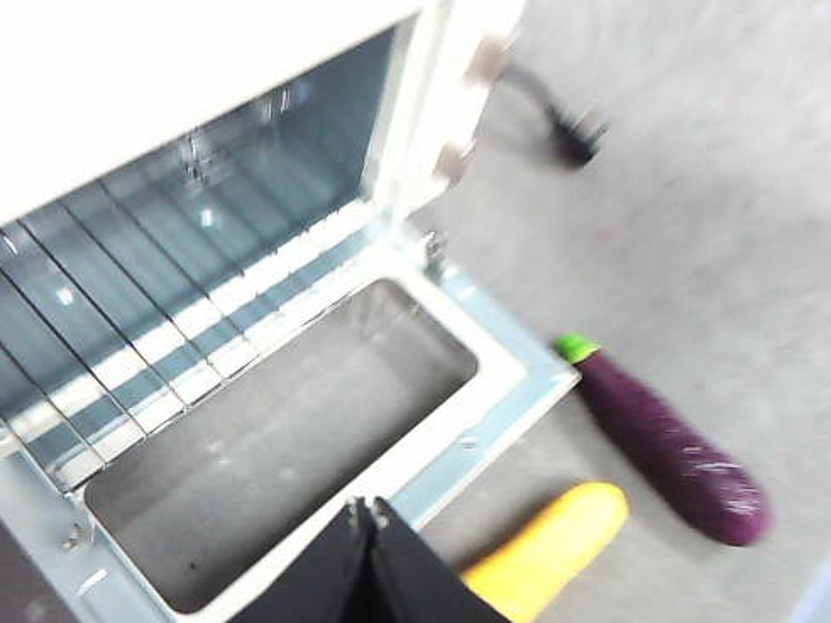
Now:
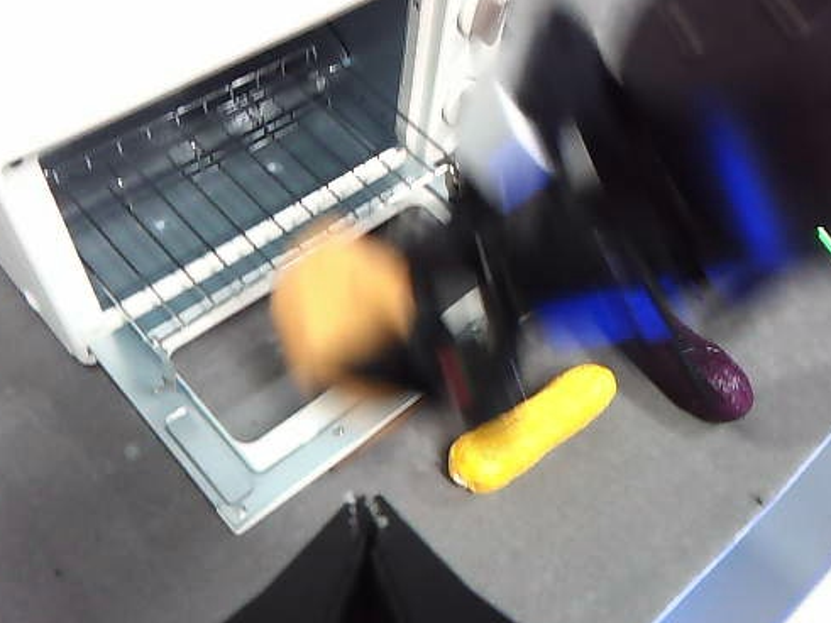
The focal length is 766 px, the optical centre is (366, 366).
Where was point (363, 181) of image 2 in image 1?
[320, 246]
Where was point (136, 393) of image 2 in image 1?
[38, 545]
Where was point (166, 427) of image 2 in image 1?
[82, 597]
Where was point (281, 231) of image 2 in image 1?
[219, 314]
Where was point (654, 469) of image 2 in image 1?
[663, 606]
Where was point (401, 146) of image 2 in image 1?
[368, 198]
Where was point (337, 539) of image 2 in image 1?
on the gripper
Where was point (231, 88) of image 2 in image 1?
hidden
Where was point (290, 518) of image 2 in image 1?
out of view
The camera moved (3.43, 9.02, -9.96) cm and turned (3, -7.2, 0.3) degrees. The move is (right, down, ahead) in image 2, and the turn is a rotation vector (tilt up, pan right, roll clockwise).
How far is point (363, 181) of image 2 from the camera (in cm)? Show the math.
In image 1: (320, 246)
Lens distortion: small
Without the rotation = (320, 246) rotated by (-3, 7.2, -0.3) degrees = (416, 287)
Parallax in y = 287 - 181 = 106 px
Pixels from centre = 287 - 366 = -79 px
Depth = (focal length · move down - pixels from centre · move ahead) / parallax = (766 · 9.02 - (-79) · (-9.96)) / 106 = (6909.32 - 786.84) / 106 = 6122.48 / 106 = 57.8 cm
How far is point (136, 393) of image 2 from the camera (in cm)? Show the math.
In image 1: (38, 545)
Lens distortion: small
Without the rotation = (38, 545) rotated by (-3, 7.2, -0.3) degrees = (144, 580)
Parallax in y = 580 - 393 = 187 px
Pixels from centre = 580 - 366 = 214 px
Depth = (focal length · move down - pixels from centre · move ahead) / parallax = (766 · 9.02 - 214 · (-9.96)) / 187 = (6909.32 - (-2131.44)) / 187 = 9040.76 / 187 = 48.3 cm
